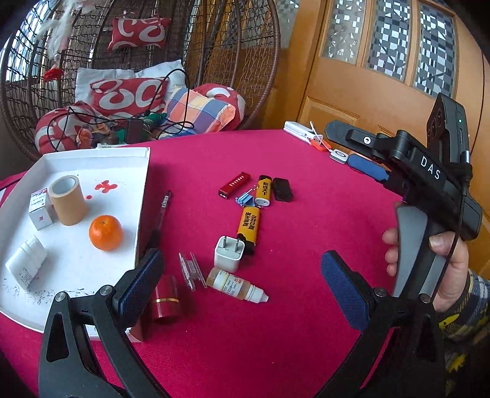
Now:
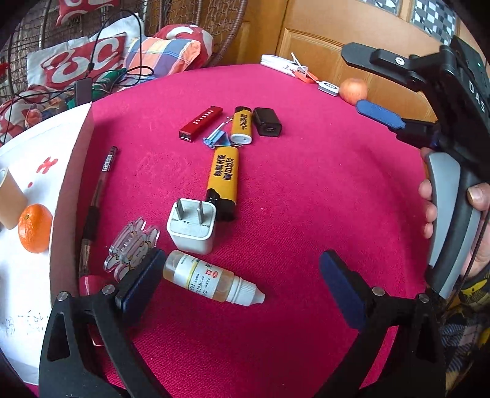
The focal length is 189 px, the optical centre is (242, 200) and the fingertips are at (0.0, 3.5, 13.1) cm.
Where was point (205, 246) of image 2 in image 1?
[235, 266]
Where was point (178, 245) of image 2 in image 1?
[217, 264]
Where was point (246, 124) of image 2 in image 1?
[267, 190]
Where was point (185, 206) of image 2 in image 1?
[227, 240]
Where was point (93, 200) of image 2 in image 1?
[156, 226]
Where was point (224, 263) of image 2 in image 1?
[245, 277]
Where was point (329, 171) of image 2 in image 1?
[324, 229]
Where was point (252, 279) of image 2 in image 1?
[261, 287]
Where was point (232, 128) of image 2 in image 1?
[257, 193]
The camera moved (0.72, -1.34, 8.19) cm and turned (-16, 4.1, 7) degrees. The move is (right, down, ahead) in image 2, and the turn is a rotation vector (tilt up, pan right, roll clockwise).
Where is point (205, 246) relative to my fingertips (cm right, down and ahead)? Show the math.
Same point in image 1: (235, 266)
Lens distortion: small
Corrected for the turn = (235, 266) rotated by (16, -4.1, -7) degrees = (227, 212)
Shift in y = 212 - 246 = -34 px
Pixels from centre = 212 - 200 = 12 px
Depth = (focal length × move down - pixels from centre × move ahead) / shift = (189 × (-1.34) - 12 × 8.19) / (-34) = (-253.26 - 98.28) / (-34) = -351.54 / (-34) = 10.3 cm
Right of the camera = (x - centre x) × depth / focal length = (205 - 242) × 10.3 / 189 = -2.0 cm
Down from the camera = (y - centre y) × depth / focal length = (246 - 200) × 10.3 / 189 = 2.5 cm
From the fingertips = (right, down, depth) - fingertips = (-2.0, 2.5, 10.3) - (0.0, 3.5, 13.1) = (-2.0, -1.0, -2.8) cm
Is that point where the fingertips would close? maybe
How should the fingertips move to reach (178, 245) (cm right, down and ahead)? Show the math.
Same point in image 1: (217, 264)
Lens distortion: small
Corrected for the turn = (217, 264) rotated by (16, -4.1, -7) degrees = (209, 213)
Shift in y = 213 - 245 = -32 px
Pixels from centre = 213 - 200 = 13 px
Depth = (focal length × move down - pixels from centre × move ahead) / shift = (189 × (-1.34) - 13 × 8.19) / (-32) = (-253.26 - 106.47) / (-32) = -359.73 / (-32) = 11.2 cm
Right of the camera ≈ -4.1 cm
Down from the camera ≈ 2.9 cm
From the fingertips = (right, down, depth) - fingertips = (-4.1, 2.9, 11.2) - (0.0, 3.5, 13.1) = (-4.1, -0.6, -1.9) cm
Is that point where the fingertips would close? maybe
